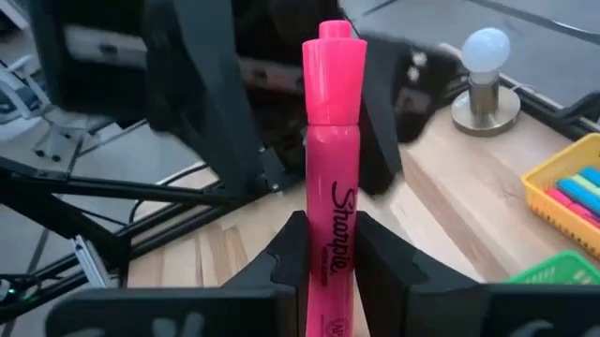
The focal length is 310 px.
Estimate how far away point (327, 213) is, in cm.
9.0
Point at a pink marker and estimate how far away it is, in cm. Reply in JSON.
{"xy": [334, 52], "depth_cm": 8.1}
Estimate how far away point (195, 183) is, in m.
0.601
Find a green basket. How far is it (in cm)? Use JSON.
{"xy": [565, 270], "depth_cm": 29.2}
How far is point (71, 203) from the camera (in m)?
0.460
